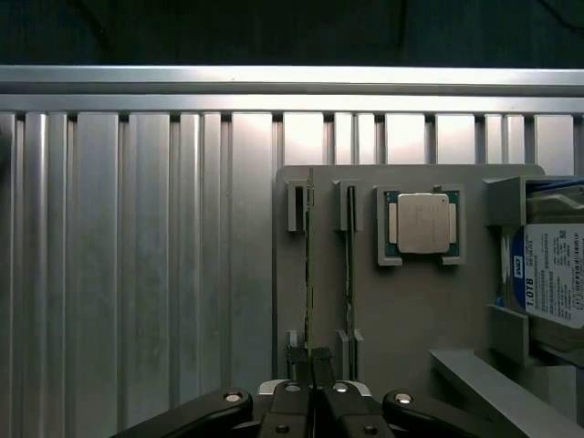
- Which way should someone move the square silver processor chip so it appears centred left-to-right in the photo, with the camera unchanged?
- left
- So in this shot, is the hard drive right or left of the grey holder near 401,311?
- right
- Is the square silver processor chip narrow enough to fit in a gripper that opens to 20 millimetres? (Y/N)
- N
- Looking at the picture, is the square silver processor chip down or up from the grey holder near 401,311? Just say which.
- up
